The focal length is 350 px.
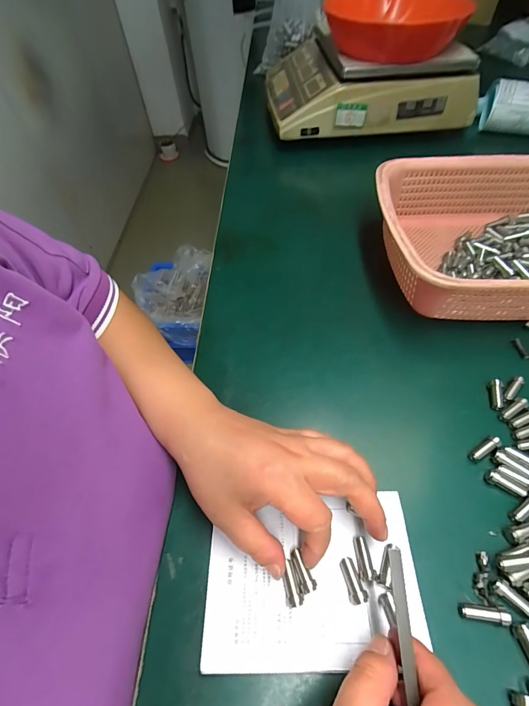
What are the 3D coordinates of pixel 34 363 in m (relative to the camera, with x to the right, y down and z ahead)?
(-0.130, 0.006, 0.199)

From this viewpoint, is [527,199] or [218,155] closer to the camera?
[527,199]

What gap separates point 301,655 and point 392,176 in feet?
1.516

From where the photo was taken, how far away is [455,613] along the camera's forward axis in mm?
220

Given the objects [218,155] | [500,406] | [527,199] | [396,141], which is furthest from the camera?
[218,155]

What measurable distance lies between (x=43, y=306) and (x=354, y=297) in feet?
0.990

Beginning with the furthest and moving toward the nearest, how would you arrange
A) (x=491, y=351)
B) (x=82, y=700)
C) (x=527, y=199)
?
(x=527, y=199) → (x=491, y=351) → (x=82, y=700)

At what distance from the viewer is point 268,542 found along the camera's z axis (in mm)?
222

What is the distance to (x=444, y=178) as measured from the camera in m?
0.423

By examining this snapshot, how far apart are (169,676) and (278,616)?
0.072 metres

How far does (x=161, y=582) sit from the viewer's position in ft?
0.769

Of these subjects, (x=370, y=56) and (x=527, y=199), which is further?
(x=370, y=56)

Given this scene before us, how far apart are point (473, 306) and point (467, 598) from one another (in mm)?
240

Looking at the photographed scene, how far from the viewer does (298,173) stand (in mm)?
655

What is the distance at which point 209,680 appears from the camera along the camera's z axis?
0.663 ft

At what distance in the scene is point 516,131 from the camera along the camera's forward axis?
23.36 inches

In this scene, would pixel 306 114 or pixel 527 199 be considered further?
pixel 306 114

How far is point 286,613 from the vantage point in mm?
221

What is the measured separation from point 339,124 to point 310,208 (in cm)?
14.5

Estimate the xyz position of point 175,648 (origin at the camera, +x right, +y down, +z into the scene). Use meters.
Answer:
(-0.055, 0.183, 0.211)

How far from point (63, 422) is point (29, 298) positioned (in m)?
0.075

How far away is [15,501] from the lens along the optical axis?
173mm

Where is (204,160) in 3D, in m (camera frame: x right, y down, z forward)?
(-0.384, -1.240, 2.289)
